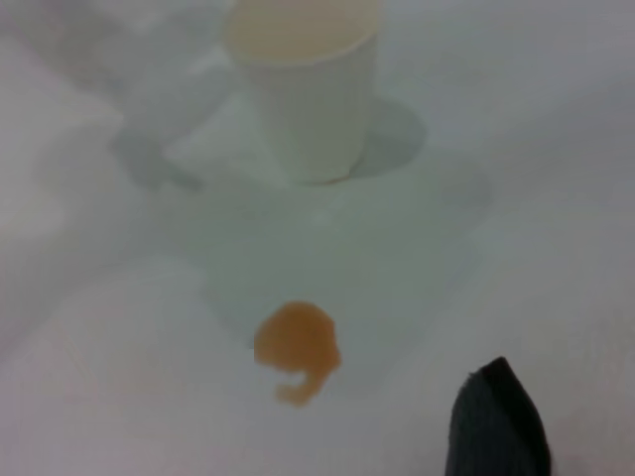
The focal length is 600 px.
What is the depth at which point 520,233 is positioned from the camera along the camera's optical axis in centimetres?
28.7

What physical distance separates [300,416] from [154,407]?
0.202ft

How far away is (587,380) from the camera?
238 mm

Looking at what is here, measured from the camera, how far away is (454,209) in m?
0.301

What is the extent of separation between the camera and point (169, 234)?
0.312 m

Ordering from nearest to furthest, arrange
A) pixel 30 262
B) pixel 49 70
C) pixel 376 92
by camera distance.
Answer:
pixel 30 262, pixel 376 92, pixel 49 70

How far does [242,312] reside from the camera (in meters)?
0.276

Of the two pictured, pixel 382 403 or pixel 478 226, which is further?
pixel 478 226

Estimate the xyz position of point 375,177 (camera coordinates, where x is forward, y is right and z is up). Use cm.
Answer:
(32.1, 2.7, 3.4)

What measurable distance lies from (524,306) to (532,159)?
0.301 ft

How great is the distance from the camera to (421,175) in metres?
0.318

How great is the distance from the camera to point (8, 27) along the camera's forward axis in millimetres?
461

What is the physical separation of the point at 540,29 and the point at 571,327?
217 mm

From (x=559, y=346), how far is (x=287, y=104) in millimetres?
155

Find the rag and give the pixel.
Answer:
[496, 421]

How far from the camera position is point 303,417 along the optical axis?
241mm

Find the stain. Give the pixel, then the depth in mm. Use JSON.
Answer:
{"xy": [296, 345], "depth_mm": 262}

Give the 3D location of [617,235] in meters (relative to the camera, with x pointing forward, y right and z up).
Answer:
(0.280, 0.135, 0.002)

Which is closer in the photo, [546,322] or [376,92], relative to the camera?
[546,322]
